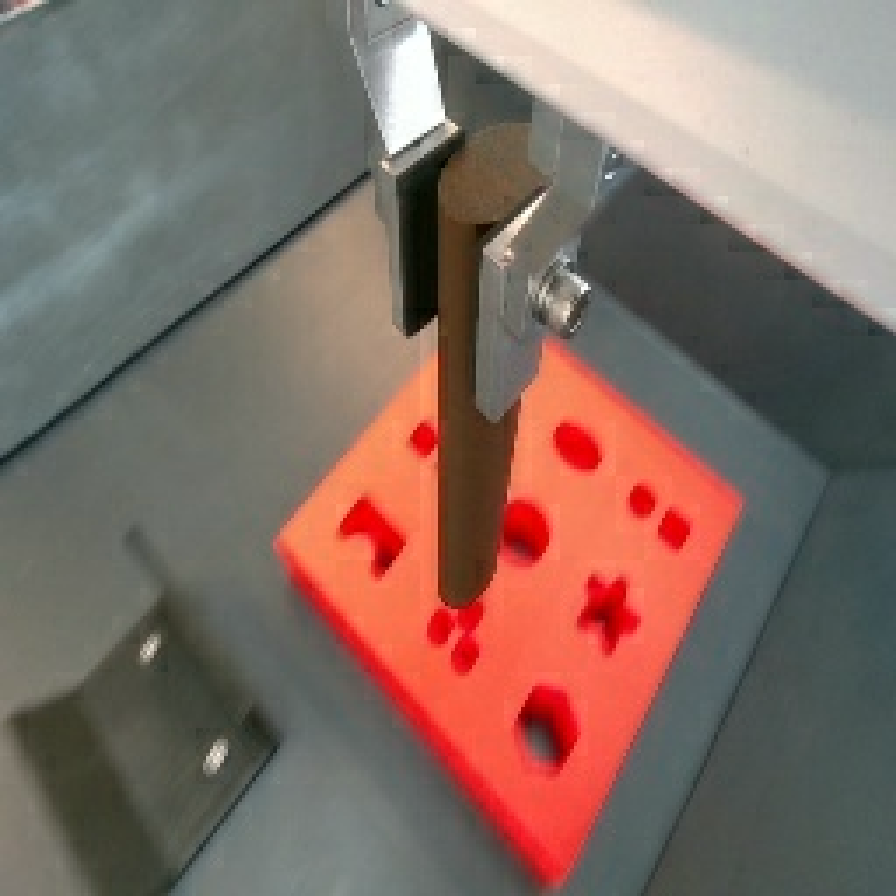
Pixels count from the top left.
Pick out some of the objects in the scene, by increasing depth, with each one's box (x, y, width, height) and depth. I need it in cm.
1. red shape sorting board: [276, 343, 466, 543], 34.0 cm
2. black metal bracket: [10, 584, 266, 312], 34.5 cm

